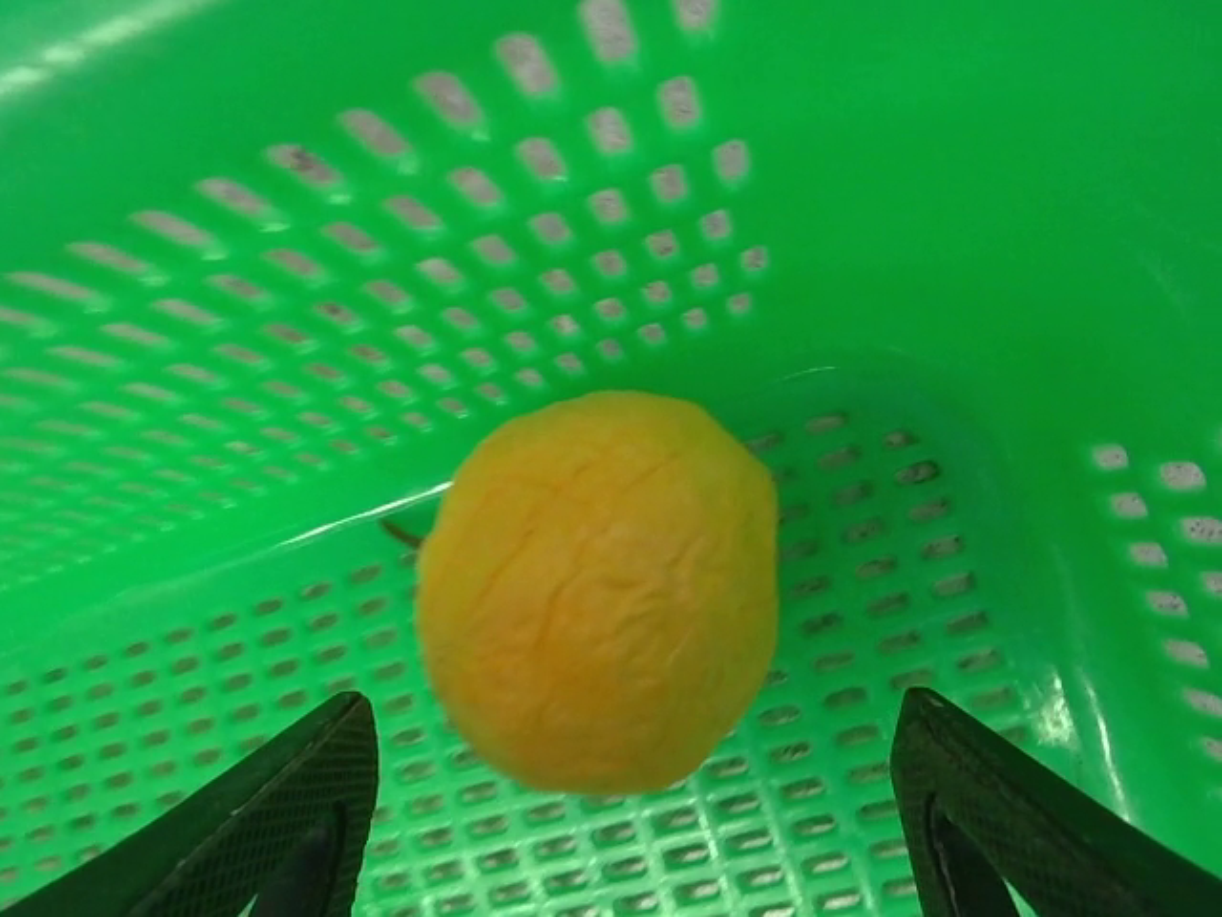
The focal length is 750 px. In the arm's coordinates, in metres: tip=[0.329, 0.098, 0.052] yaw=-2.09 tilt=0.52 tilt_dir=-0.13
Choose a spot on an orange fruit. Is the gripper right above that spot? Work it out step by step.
Orange fruit: at (596, 610)
Going straight down, the gripper lands at: (634, 732)
Offset right in the picture ≈ -0.004 m
Offset up in the picture ≈ 0.016 m
Picture right, in the arm's axes = (cos(yaw), sin(yaw)) = (cos(-2.09), sin(-2.09)) = (-0.496, -0.868)
Picture up, in the arm's axes = (-sin(yaw), cos(yaw)) = (0.868, -0.496)
Move = offset right × picture right + offset up × picture up = -0.004 × (-0.496, -0.868) + 0.016 × (0.868, -0.496) = (0.016, -0.004) m
Goal = tip + move = (0.329, 0.098) + (0.016, -0.004) = (0.345, 0.094) m
Length of the move = √(0.016² + (-0.004)²) = 0.016 m
Lined up (within 0.02 m)? 0.016 < 0.02, so yes
